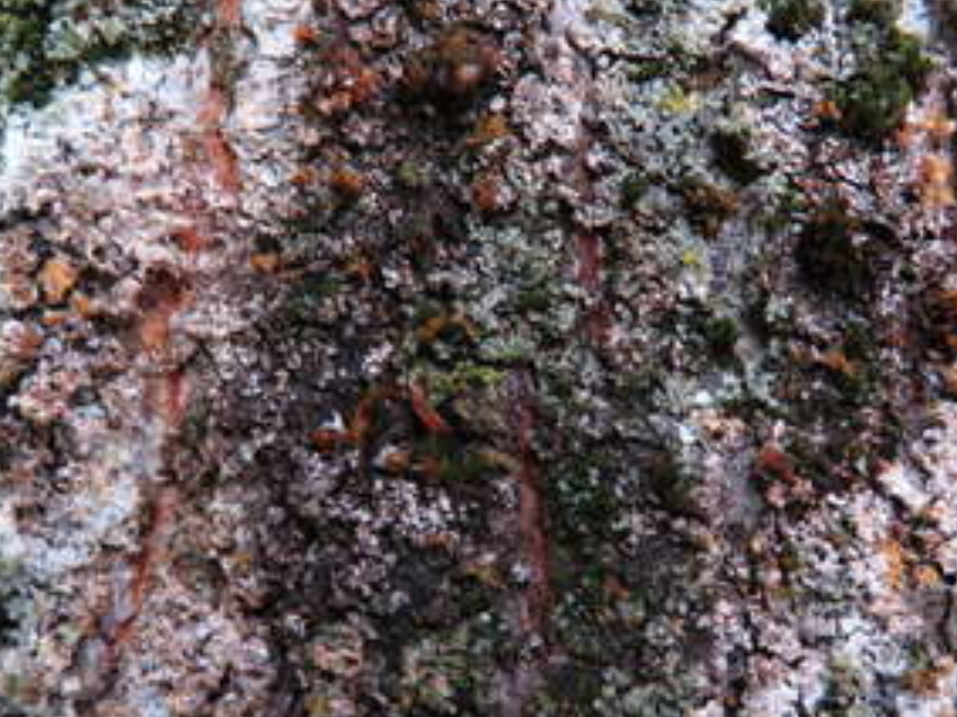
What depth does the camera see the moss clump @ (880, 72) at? 16.5 centimeters
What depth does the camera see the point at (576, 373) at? 16.1 centimeters
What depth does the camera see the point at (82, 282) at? 15.9 centimeters
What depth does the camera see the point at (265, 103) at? 16.2 centimeters
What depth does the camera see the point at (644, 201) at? 16.3 centimeters
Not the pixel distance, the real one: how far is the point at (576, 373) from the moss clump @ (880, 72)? 4.3 centimeters
